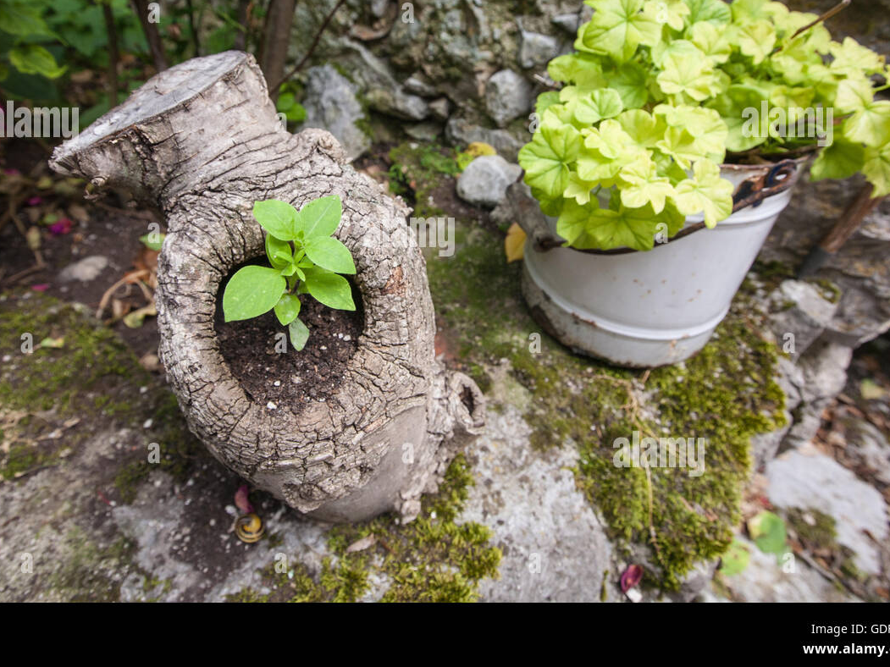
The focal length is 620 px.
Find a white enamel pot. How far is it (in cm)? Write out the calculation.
Location: (651, 281)
Endpoints: (541, 325), (790, 197)
Span in the image = √((790 − 541)² + (325 − 197)²) = 280 px
Physical span ≈ 25.6 cm
Distance from the camera = focal length × physical span ÷ span in the image = 620 × 25.6 ÷ 280 = 56.7 cm
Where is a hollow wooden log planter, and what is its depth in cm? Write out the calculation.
Location: (215, 234)
Endpoints: (152, 78), (413, 514)
Span in the image = √((413 − 152)² + (514 − 78)²) = 508 px
Physical span ≈ 32.8 cm
Distance from the camera = focal length × physical span ÷ span in the image = 620 × 32.8 ÷ 508 = 40.0 cm
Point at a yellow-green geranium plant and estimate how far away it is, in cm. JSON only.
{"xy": [704, 109], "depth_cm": 44.7}
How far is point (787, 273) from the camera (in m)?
0.725
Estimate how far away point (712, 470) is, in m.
0.574
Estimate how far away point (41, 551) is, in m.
0.461
